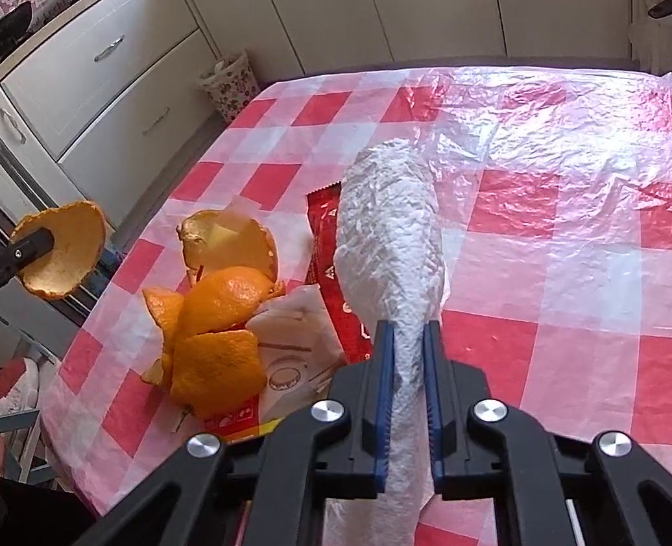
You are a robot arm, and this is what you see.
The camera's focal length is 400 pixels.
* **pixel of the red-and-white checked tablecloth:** <572, 270>
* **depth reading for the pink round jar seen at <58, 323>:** Not in view.
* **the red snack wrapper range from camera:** 10.1 inches.
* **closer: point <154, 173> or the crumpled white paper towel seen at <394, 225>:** The crumpled white paper towel seen at <394, 225>.
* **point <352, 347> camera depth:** 8.2 inches.
